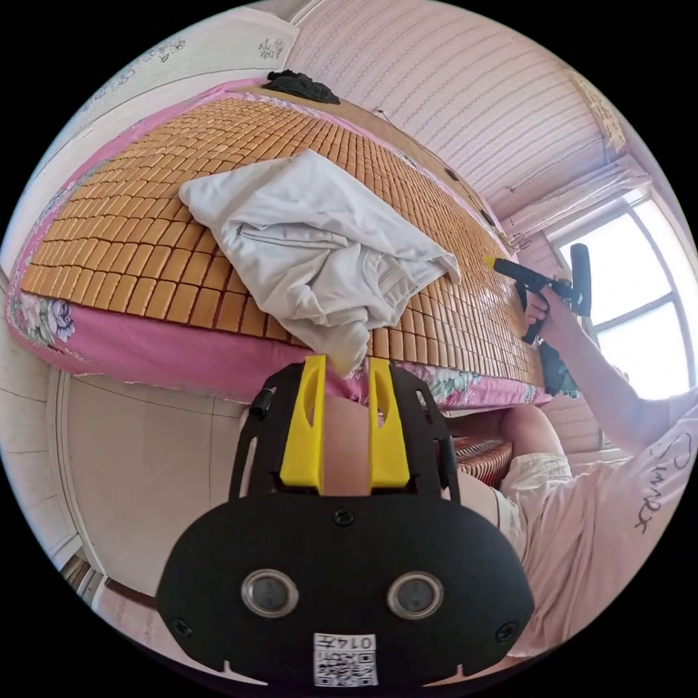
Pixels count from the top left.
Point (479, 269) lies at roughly 0.679 m from the camera.
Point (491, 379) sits 0.480 m from the camera.
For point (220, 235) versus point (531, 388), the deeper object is point (531, 388).
